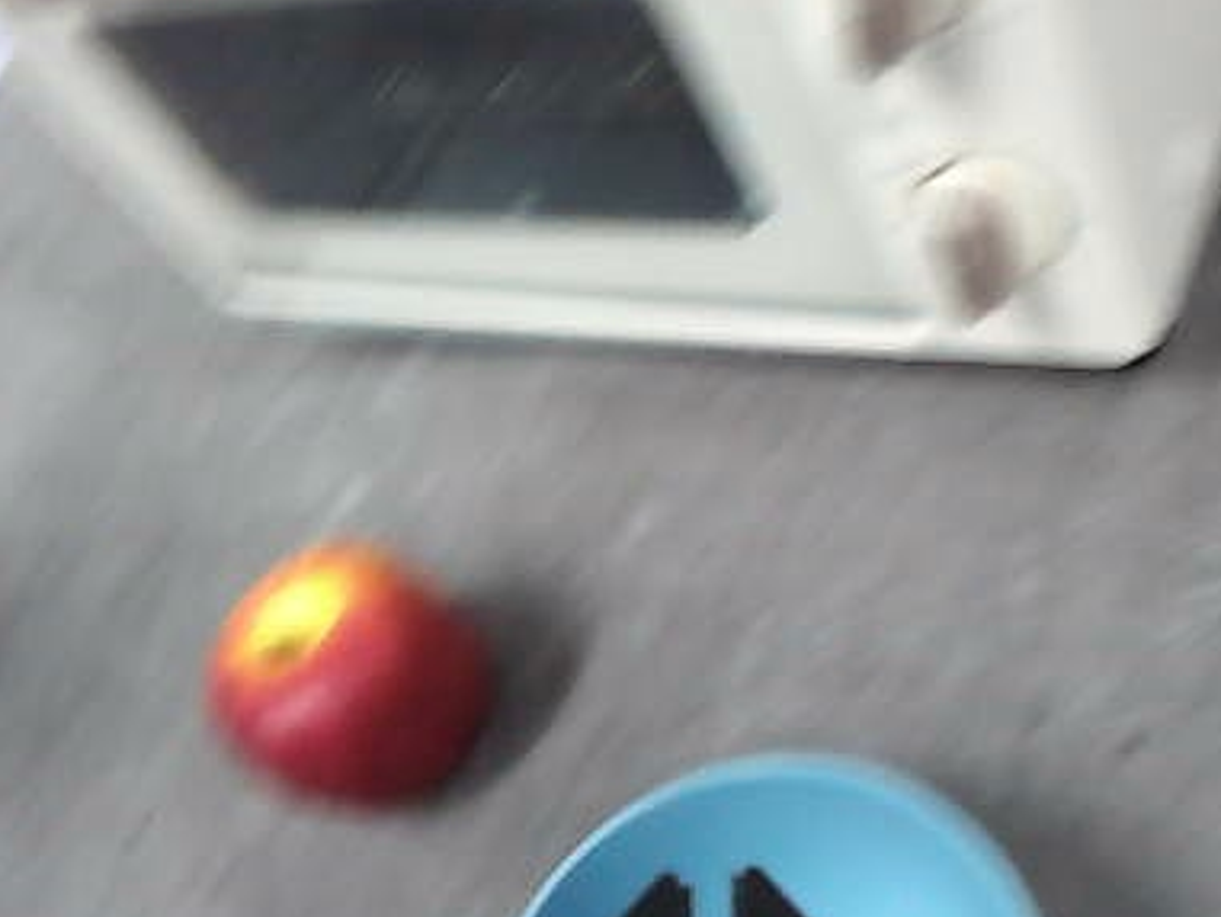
If each half of the frame held a separate inventory, which half's inventory, left or right, would be missing the apple?
A) right
B) left
A
Is the pixel column number of the apple higher than that of the image's centre column?
A) yes
B) no
B
